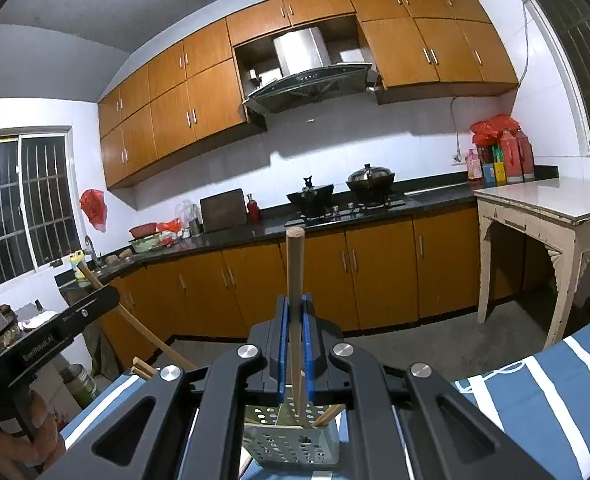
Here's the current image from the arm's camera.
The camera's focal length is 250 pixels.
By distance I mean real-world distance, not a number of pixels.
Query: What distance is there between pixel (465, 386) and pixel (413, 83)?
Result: 156.7cm
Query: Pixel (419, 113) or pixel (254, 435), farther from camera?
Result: pixel (419, 113)
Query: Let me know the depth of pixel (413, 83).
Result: 119.5cm
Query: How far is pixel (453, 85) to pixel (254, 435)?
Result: 193.0cm
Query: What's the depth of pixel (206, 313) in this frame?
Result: 170.2cm
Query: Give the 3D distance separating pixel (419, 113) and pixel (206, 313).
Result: 216.8cm
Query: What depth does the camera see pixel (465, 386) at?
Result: 30.3cm
